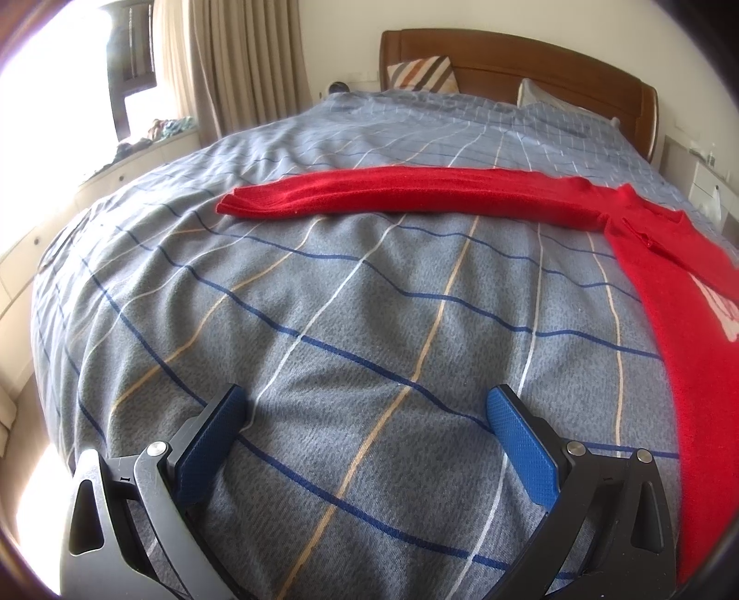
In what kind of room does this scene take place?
A bedroom.

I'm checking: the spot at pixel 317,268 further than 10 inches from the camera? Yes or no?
No.

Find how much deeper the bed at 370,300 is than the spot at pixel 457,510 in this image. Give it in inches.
2.4

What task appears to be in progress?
Apparently handling or folding a garment.

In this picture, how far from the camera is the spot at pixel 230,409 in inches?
3.2

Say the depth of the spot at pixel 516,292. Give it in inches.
4.9

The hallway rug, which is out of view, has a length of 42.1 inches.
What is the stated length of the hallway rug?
42.1 inches.

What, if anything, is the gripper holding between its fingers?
The gripper does not appear to be holding anything, as its fingers are open.

